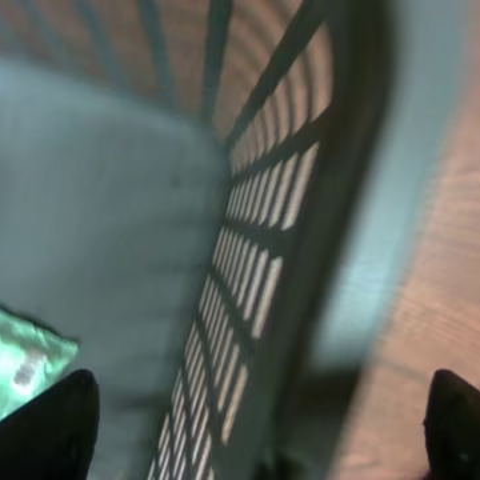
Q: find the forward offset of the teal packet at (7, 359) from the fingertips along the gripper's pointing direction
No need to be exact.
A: 7 in
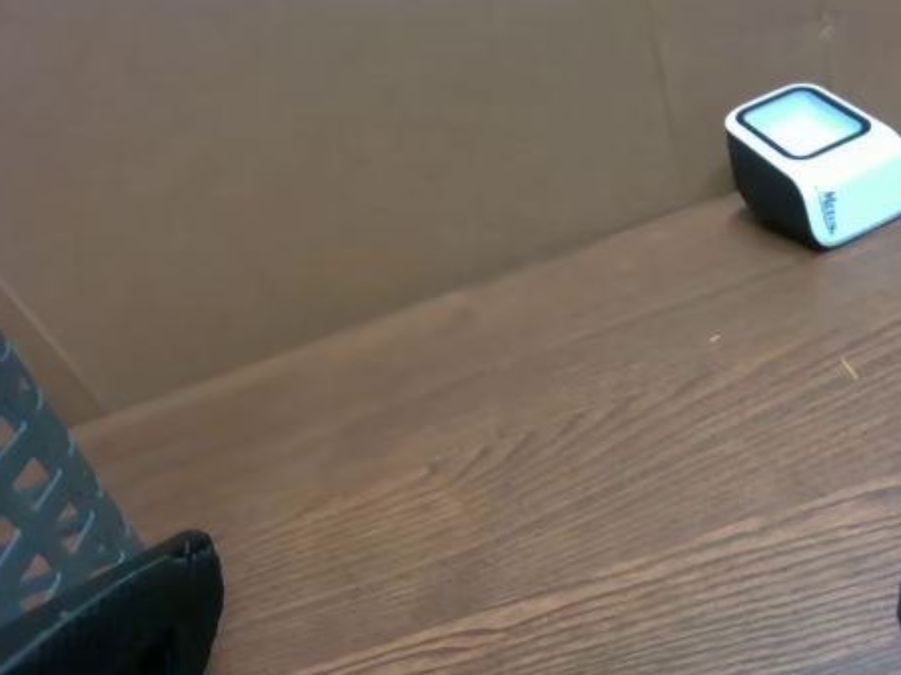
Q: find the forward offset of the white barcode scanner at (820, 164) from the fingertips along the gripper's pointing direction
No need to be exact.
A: 16 in
